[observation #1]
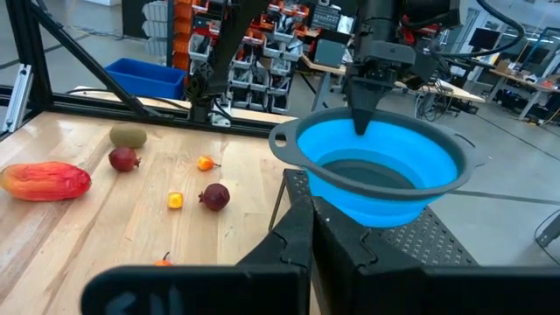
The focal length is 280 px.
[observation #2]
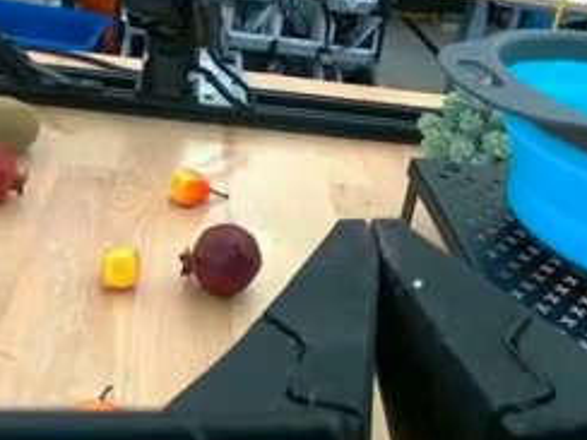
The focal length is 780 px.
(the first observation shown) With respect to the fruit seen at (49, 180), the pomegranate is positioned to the right in the frame.
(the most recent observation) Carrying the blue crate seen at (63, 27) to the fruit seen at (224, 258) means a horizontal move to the right in the frame.
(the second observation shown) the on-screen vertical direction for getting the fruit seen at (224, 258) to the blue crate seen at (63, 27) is up
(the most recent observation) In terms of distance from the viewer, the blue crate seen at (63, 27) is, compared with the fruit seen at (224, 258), farther.
